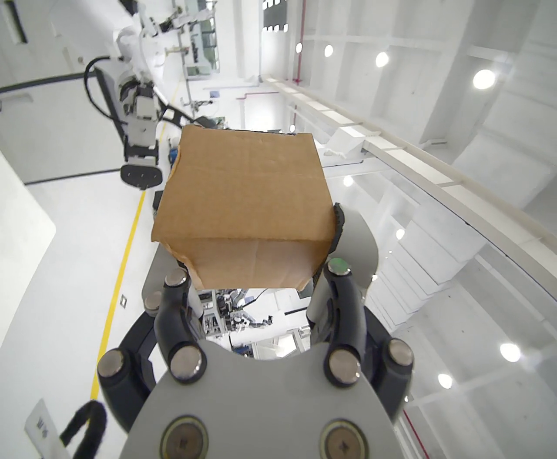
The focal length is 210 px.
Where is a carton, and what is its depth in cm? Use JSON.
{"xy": [243, 205], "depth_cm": 9.6}
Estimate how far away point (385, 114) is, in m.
4.179
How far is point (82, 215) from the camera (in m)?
1.780
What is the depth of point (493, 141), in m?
2.579
